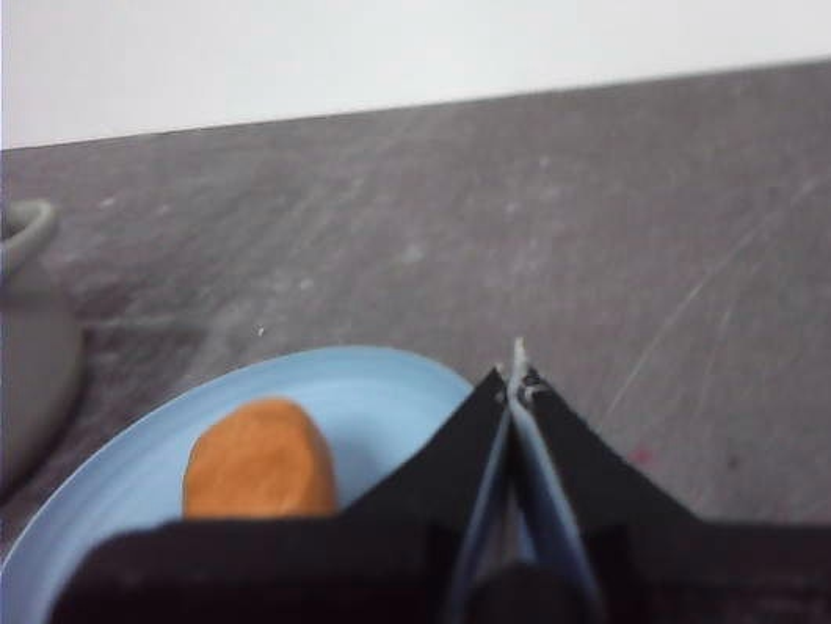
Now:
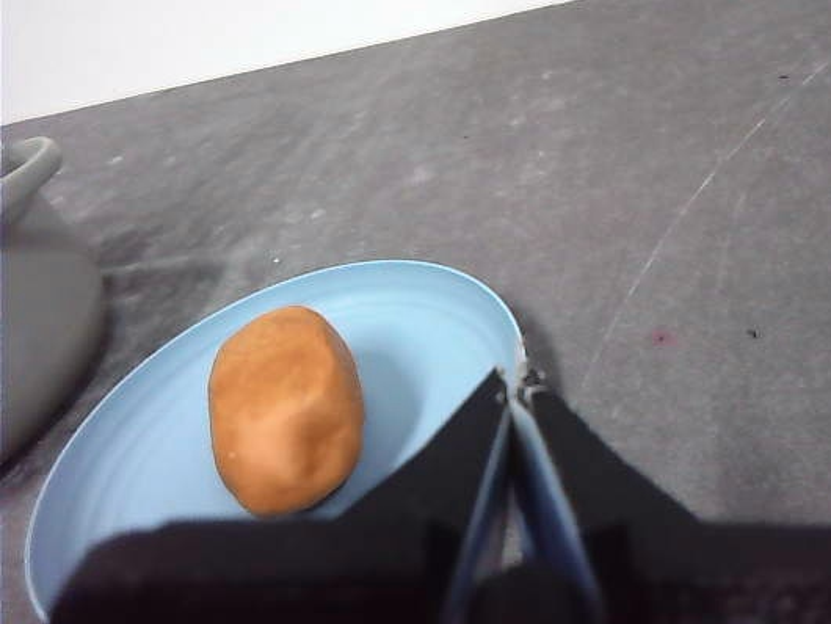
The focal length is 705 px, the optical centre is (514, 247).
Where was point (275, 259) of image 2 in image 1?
[259, 329]
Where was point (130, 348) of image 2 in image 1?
[105, 412]
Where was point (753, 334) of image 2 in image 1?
[732, 464]
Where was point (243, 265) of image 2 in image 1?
[227, 333]
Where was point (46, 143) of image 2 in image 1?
[45, 210]
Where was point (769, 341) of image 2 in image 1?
[747, 472]
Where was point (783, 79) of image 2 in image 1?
[772, 193]
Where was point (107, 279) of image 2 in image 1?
[87, 334]
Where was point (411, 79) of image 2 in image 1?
[411, 150]
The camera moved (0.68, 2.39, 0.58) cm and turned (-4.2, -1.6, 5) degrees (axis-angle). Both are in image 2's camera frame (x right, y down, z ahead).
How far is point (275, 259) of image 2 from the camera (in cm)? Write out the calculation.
Match in image 1: (259, 329)
Lens distortion: small
With the camera's turn undone = (259, 329) rotated by (4.2, 1.6, -5) degrees = (288, 297)
Shift in y = 297 - 259 = 38 px
Pixels from centre = 297 - 247 = 50 px
Depth = (focal length · move down - pixels from centre · move ahead) / shift = (705 · 2.39 - 50 · 0.58) / 38 = (1684.95 - 29) / 38 = 1655.95 / 38 = 43.6 cm
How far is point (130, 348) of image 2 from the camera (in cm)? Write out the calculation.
Match in image 1: (105, 412)
Lens distortion: small
With the camera's turn undone = (105, 412) rotated by (4.2, 1.6, -5) degrees = (150, 389)
Shift in y = 389 - 348 = 41 px
Pixels from centre = 389 - 247 = 142 px
Depth = (focal length · move down - pixels from centre · move ahead) / shift = (705 · 2.39 - 142 · 0.58) / 41 = (1684.95 - 82.36) / 41 = 1602.59 / 41 = 39.1 cm
